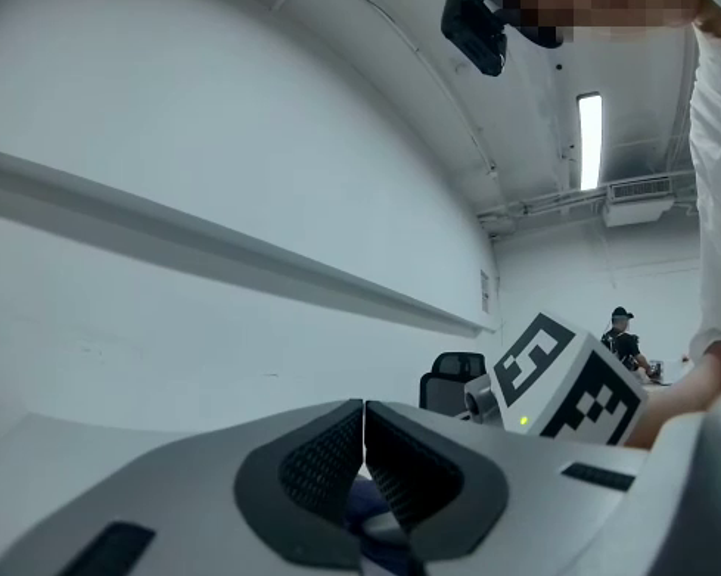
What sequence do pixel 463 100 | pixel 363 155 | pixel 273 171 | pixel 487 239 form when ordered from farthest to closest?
pixel 487 239
pixel 463 100
pixel 363 155
pixel 273 171

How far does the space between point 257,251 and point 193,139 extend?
481 millimetres

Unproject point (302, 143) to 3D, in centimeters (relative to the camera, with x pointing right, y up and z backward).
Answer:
(-26.7, 67.7, -93.1)

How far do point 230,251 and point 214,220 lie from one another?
185 mm

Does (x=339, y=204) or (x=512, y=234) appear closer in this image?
(x=339, y=204)

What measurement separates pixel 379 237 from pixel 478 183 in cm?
187.4

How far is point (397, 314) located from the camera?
1.504 m

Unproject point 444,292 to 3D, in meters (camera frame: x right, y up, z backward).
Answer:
(0.690, -0.033, -1.763)

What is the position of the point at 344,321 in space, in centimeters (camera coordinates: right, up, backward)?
(-8.7, -18.1, -117.6)

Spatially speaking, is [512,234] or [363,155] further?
[512,234]

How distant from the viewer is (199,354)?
0.680 m

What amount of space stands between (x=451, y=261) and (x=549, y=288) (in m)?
1.960

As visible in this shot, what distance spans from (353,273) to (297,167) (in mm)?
546

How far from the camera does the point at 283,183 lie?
0.846 metres

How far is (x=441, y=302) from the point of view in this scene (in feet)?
5.576

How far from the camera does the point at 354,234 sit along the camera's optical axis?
1.103 meters

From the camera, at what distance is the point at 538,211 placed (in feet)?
7.700

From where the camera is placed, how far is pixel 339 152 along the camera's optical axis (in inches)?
43.18

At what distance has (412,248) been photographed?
4.839 ft

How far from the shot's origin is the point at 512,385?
0.105 metres

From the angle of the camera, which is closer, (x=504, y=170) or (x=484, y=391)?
(x=484, y=391)

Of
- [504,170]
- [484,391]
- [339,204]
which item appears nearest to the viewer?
[484,391]

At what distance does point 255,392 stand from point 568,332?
0.976 meters
